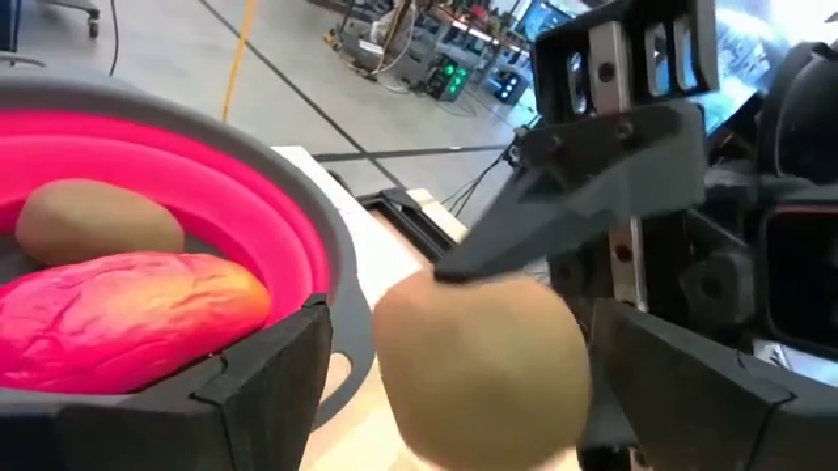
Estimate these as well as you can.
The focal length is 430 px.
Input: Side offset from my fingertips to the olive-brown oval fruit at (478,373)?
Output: right by 1 millimetre
